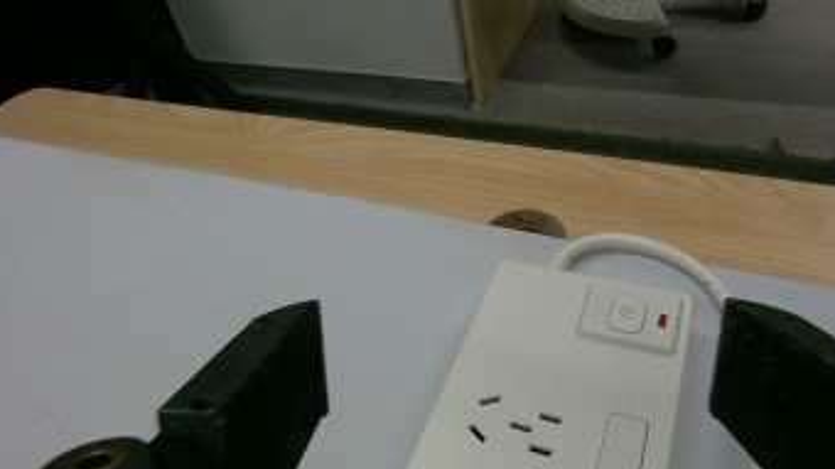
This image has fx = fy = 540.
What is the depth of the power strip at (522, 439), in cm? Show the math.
True size ≈ 8.3 cm
Edges: (428, 424), (665, 462)
Size in the image = √((665 - 428)² + (462 - 424)²) = 240 px
Distance from the camera = focal length × true size / size in the image = 540 × 8.3 / 240 = 18.7 cm
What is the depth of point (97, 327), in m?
0.28
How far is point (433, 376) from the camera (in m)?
0.24
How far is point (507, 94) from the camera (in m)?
1.55
